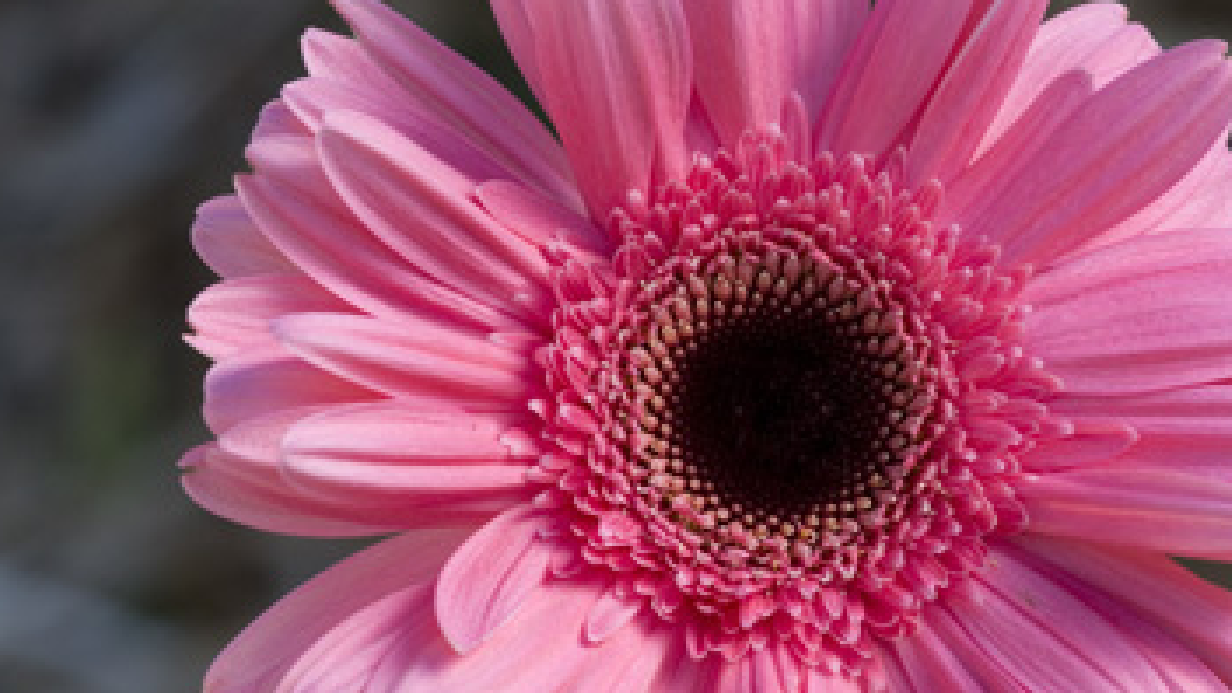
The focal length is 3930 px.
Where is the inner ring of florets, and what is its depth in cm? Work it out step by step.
Pixel: (785, 404)
Opposite edges: (750, 145), (827, 663)
Size in the image = sqrt((827 - 750)**2 + (663 - 145)**2) = 524 px
Real size ~ 4.3 cm
Distance = focal length * real size / size in the image = 3930 * 4.3 / 524 = 32.2 cm
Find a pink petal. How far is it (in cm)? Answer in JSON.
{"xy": [1181, 309], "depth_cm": 30.8}
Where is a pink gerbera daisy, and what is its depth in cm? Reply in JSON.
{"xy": [775, 421], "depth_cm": 33.3}
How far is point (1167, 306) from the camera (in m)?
0.308
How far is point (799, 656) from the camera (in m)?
0.309
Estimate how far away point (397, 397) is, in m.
0.305
